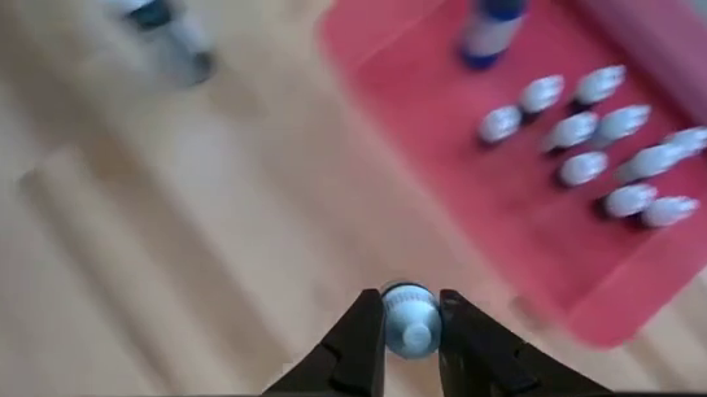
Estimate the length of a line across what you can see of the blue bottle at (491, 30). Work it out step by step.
Actual size ~ 3.1 cm
Opposite edges: (468, 22), (512, 38)
Apparent size = sqrt((512 - 468)**2 + (38 - 22)**2) = 47 px
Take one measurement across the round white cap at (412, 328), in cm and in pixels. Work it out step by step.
Actual size ~ 1.8 cm
Opposite edges: (410, 283), (414, 359)
Apparent size = sqrt((414 - 410)**2 + (359 - 283)**2) = 76 px
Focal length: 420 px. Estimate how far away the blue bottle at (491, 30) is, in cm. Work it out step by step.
Distance from the camera = focal length * actual size / apparent size = 420 * 3.1 / 47 = 27.7 cm
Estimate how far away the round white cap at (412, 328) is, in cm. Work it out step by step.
Distance from the camera = focal length * actual size / apparent size = 420 * 1.8 / 76 = 9.9 cm
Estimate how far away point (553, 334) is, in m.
0.285
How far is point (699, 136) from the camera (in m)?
0.253
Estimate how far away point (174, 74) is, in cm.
31.6
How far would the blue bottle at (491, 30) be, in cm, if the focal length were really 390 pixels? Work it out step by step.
Distance from the camera = focal length * actual size / apparent size = 390 * 3.1 / 47 = 25.7 cm
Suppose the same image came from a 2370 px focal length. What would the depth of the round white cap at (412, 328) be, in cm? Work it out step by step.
Distance from the camera = focal length * actual size / apparent size = 2370 * 1.8 / 76 = 56.1 cm
